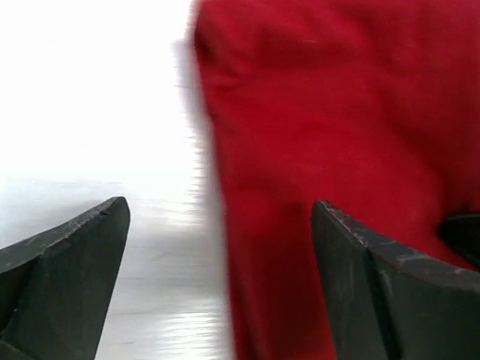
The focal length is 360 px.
my fingertips and the red cloth at (376, 100): how far apart?
Answer: 96 mm
